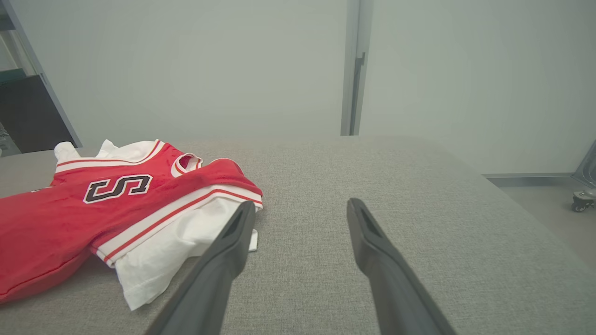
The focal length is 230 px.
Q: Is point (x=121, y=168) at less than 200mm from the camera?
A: Nope
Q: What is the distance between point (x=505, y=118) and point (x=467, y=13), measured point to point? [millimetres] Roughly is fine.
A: 401
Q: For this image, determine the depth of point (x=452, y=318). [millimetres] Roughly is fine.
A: 177
